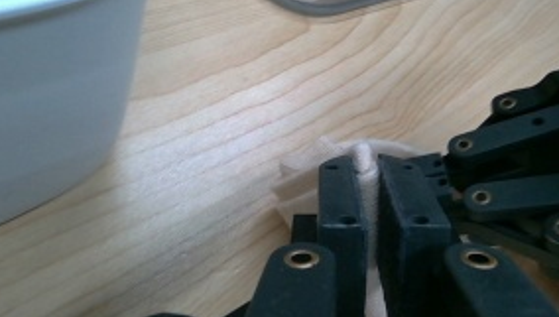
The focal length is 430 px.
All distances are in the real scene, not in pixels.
Question: How far off is pixel (278, 32) from pixel (81, 312)?
Answer: Straight line: 5.7 inches.

Question: What's the depth to pixel (121, 115)?
Answer: The camera is 4.9 inches from pixel (121, 115).

Question: Say the depth of pixel (4, 97).
Answer: Around 3.1 inches.

Question: Is the camera closer to pixel (530, 79) than to pixel (400, 115)? (Y/N)
Answer: N

Question: In this picture, how far from the camera is pixel (81, 312)?
Answer: Its depth is about 4.6 inches.

Question: What depth would a depth sensor at the camera report for pixel (278, 32)?
Answer: About 8.2 inches from the camera.

